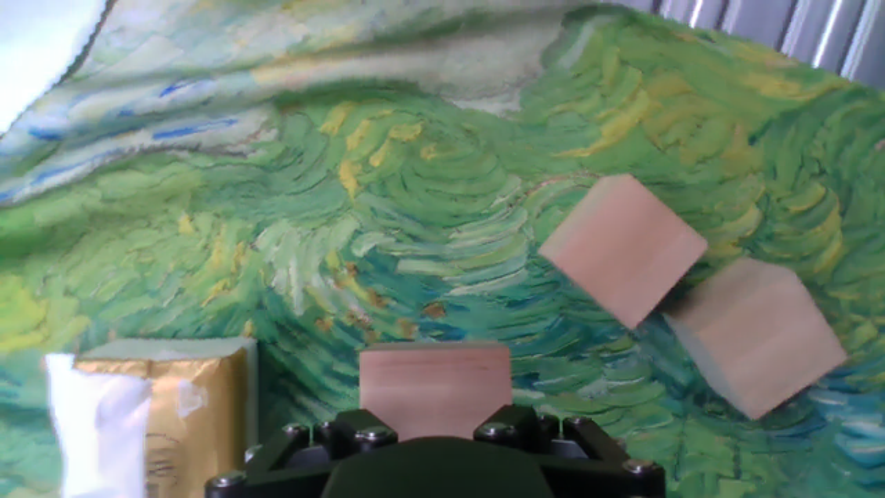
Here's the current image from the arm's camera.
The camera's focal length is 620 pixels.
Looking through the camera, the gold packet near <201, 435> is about 34.2cm away.
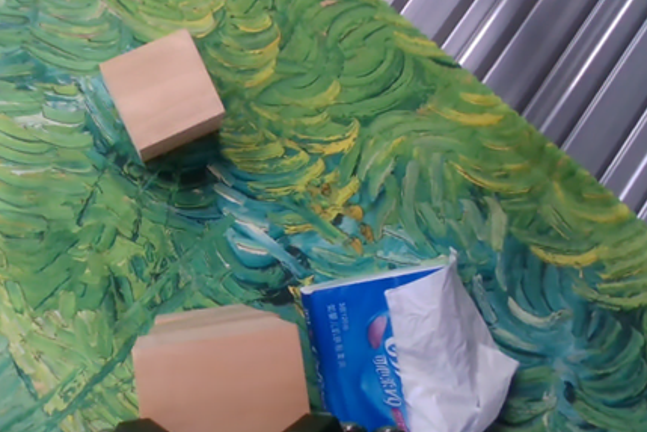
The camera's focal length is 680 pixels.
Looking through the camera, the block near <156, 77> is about 42.6cm away.
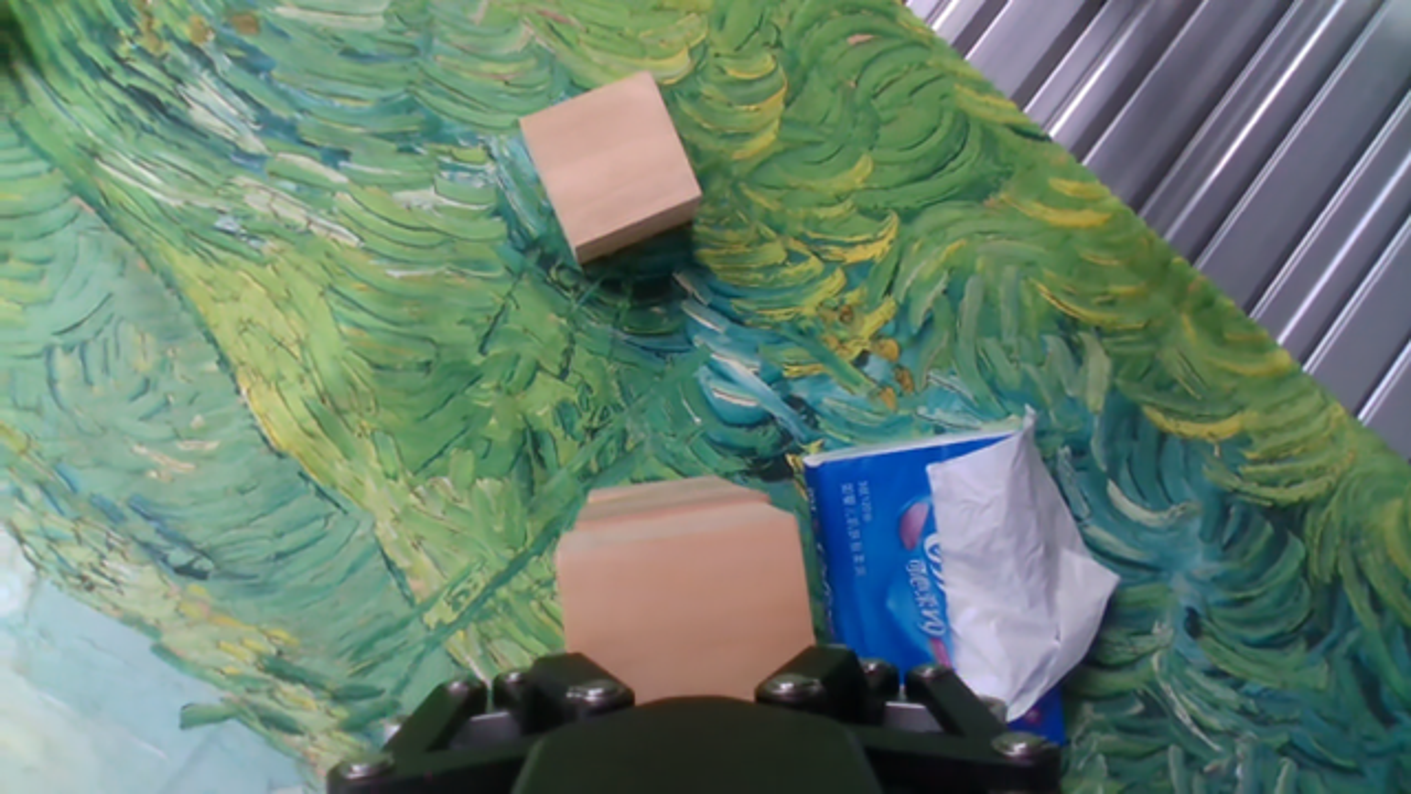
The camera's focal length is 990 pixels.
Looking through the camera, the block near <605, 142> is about 42.4cm away.
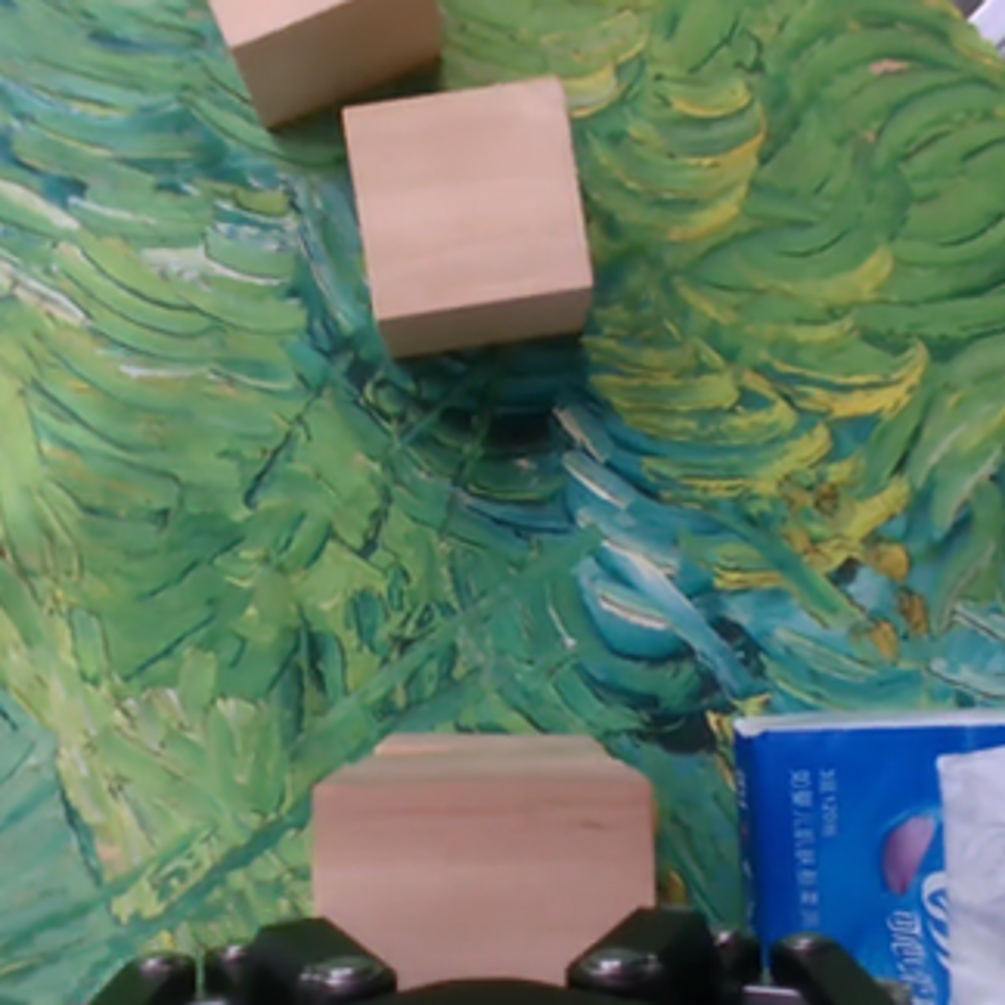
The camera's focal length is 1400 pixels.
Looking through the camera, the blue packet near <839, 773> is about 37.7cm away.
